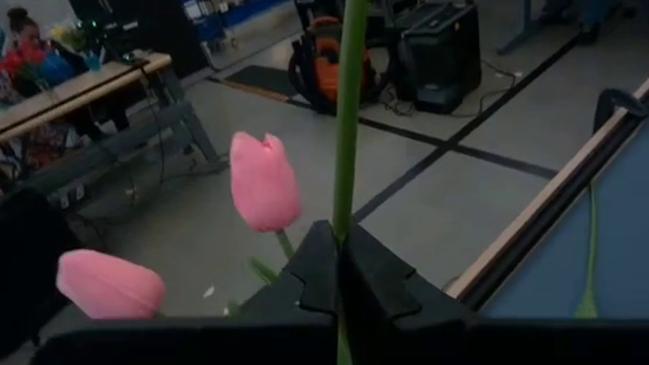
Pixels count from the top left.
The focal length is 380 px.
> Estimate the distance from the camera to the point at (142, 157). [centimeters] No need to be exact.
290 centimeters.
> What's the distance to the point at (623, 130) from the camera position, in centimeters? No need to be exact.
60 centimeters.
> does the point at (192, 46) sit further than 900 centimeters away from the lens
Write 1 for yes and 0 for no.
0
> Has the point at (362, 164) got more than 98 centimeters of space between it and the camera? Write 1 for yes and 0 for no.
1
> What's the camera depth reading for the point at (136, 115), in centimeters? No need to be exact.
265 centimeters.
> What's the camera's distance to the point at (392, 25), in centimeters? No need to be exact.
264 centimeters.
> Is it more than 600 centimeters from the camera to the point at (196, 138)? Write 1 for yes and 0 for no.
0
